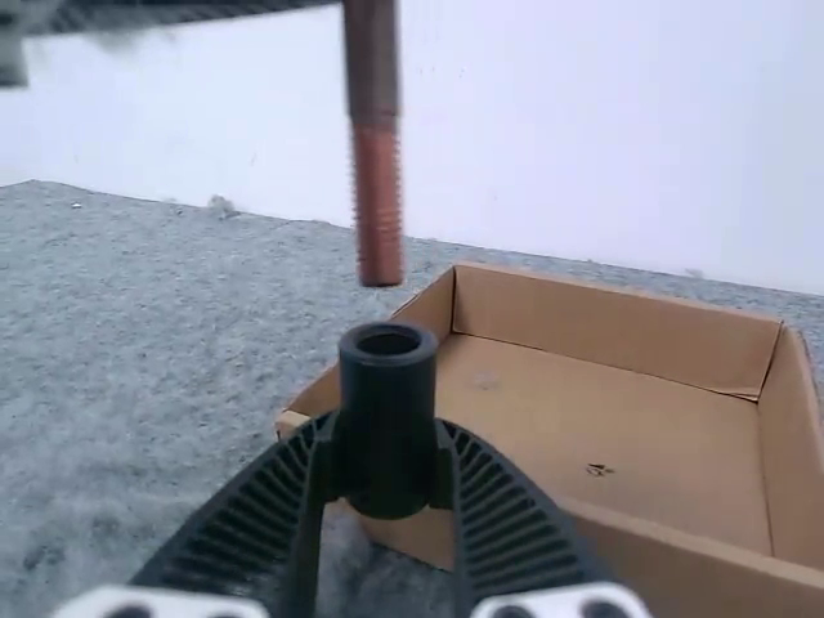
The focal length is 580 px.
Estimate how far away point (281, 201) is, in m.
0.593
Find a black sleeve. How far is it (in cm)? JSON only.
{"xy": [386, 386], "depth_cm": 11.3}
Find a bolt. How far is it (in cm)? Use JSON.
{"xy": [372, 169], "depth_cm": 9.9}
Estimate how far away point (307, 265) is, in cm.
45.7
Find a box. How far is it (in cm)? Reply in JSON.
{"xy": [618, 335], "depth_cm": 30.7}
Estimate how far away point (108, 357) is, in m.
0.324
